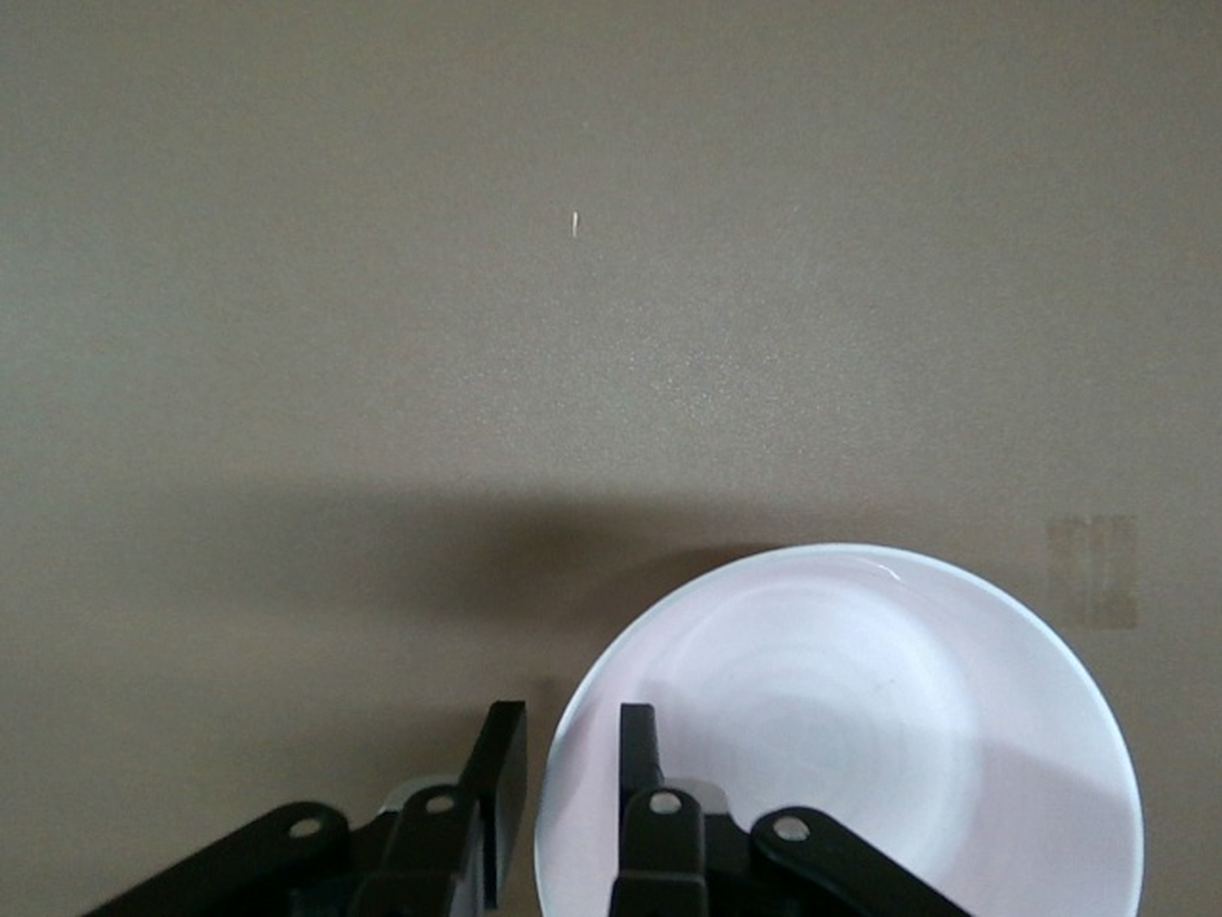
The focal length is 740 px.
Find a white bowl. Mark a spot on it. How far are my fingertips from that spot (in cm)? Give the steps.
Where the fingertips would meet: at (570, 746), depth: about 16.4 cm
White bowl: at (871, 686), depth: about 17.8 cm
Ahead = object depth - fingertip depth = 17.8 - 16.4 = 1.4 cm
Right of the fingertips: about 7.2 cm
Down from the fingertips: about -0.9 cm
Straight-line distance = sqrt(ahead^2 + right^2 + down^2) = sqrt(1.4^2 + 7.2^2 + (-0.9)^2) = 7.4 cm
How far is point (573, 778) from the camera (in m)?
0.16
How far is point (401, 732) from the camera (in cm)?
18.7
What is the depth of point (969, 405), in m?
0.18
